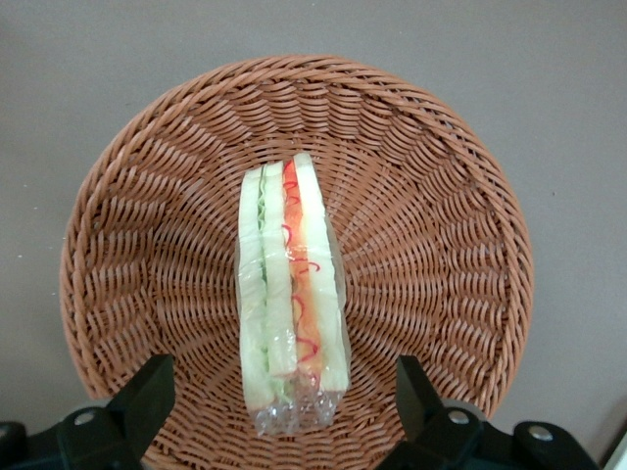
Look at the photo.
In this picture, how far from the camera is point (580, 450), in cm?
9.1 cm
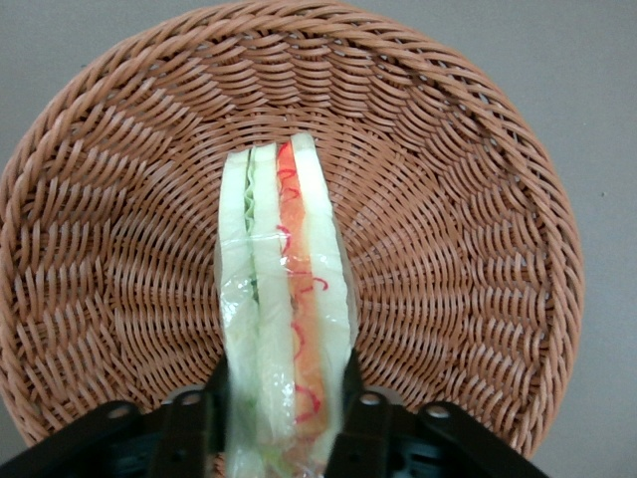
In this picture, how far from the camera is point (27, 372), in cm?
19.7 cm
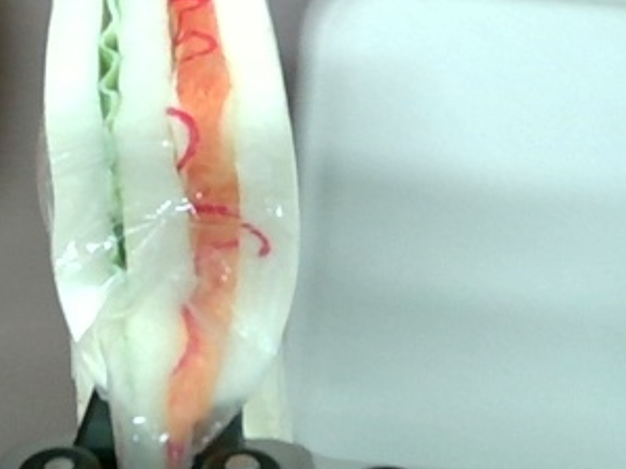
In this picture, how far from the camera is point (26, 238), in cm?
40.1 cm
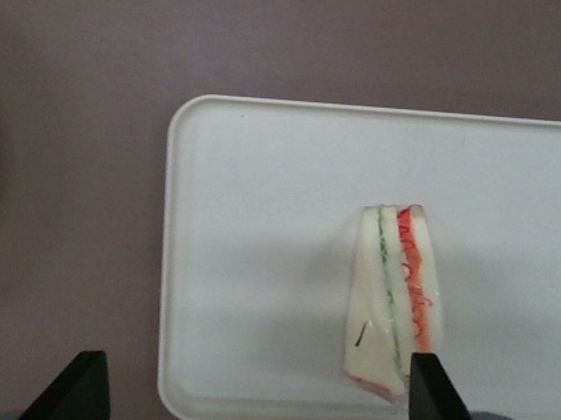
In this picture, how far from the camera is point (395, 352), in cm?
38.1 cm
